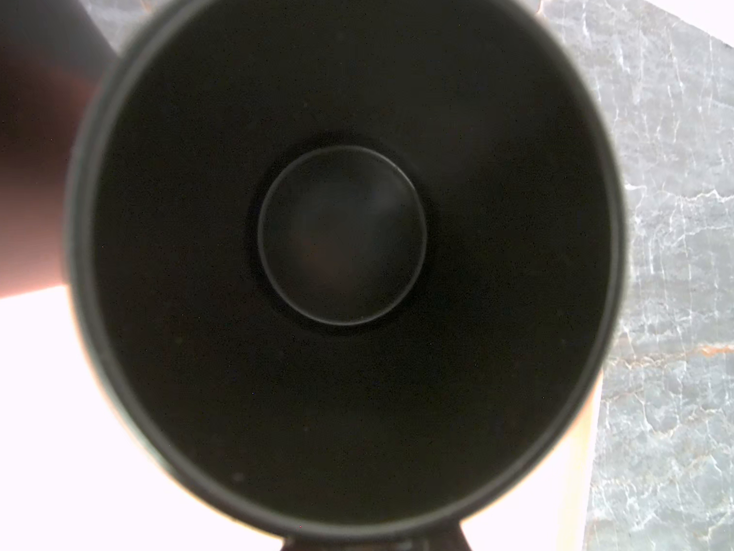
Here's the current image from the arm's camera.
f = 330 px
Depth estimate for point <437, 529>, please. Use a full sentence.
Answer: The z-distance from the camera to point <437, 529> is 2.0 inches.
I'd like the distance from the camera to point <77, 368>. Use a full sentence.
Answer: Measured from the camera, point <77, 368> is 5.1 inches away.
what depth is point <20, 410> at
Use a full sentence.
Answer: Point <20, 410> sits 4.9 inches from the camera.
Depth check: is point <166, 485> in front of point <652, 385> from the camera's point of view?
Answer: Yes
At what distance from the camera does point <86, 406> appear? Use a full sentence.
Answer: The camera sees point <86, 406> at a depth of 5.1 inches.
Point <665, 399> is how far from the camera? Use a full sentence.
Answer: In camera coordinates, point <665, 399> has a depth of 7.0 inches.
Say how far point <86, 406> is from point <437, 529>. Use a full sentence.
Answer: Going straight from point <86, 406> to point <437, 529> covers 5.5 inches.
